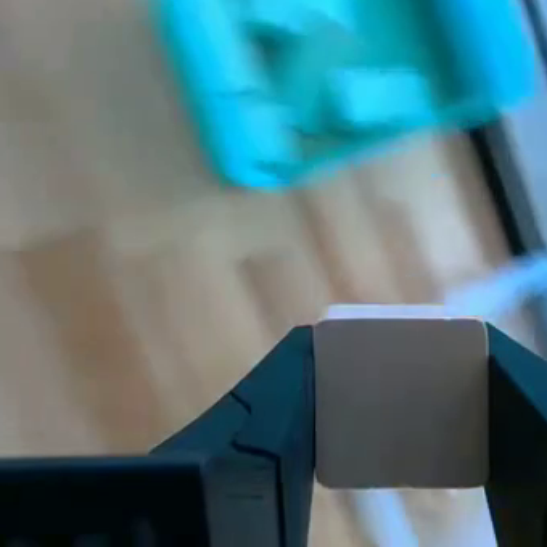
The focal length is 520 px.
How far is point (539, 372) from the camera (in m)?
0.08
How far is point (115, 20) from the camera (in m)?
0.25
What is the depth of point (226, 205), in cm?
27.1
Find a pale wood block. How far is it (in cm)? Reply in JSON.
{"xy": [401, 401], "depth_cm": 8.7}
